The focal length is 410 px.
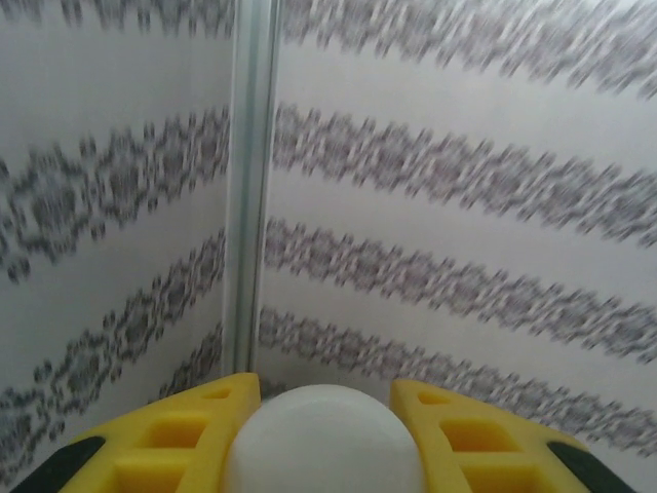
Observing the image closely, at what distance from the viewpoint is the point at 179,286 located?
15.91 inches

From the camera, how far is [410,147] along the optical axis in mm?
424

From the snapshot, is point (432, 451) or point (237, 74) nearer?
point (432, 451)

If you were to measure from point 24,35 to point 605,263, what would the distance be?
0.513 meters

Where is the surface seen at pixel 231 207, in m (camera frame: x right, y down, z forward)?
(-0.103, -0.048, 0.464)

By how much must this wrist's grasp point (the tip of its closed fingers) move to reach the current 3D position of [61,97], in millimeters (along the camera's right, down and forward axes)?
(-146, -119, 129)

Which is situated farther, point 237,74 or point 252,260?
point 252,260

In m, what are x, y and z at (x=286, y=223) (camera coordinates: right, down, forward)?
(-0.043, -0.033, 0.498)

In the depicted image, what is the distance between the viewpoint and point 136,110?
0.926ft

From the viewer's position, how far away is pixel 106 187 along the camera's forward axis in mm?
273

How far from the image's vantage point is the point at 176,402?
7.7cm

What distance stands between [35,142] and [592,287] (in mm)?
510

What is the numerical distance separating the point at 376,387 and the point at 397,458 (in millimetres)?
534

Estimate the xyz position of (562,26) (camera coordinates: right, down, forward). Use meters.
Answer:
(0.210, -0.195, 0.348)

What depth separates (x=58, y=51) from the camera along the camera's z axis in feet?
0.704

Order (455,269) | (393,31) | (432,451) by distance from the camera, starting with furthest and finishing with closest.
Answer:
1. (455,269)
2. (393,31)
3. (432,451)

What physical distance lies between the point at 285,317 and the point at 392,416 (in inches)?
19.47

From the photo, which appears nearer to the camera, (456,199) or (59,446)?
(59,446)

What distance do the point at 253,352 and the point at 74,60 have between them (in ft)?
1.500

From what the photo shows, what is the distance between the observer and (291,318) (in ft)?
1.835

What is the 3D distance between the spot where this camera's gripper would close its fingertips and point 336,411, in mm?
20

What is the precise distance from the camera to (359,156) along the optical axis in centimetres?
44.1

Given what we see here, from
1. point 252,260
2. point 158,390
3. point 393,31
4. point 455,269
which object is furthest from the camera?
point 252,260

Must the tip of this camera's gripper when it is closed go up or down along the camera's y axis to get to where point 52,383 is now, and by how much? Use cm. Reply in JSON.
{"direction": "down", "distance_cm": 5.6}

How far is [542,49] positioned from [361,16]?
168mm

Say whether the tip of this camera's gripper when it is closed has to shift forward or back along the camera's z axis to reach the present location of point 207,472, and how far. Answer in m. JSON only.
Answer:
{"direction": "back", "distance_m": 0.033}

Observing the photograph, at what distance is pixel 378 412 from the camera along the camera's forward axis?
0.075 meters
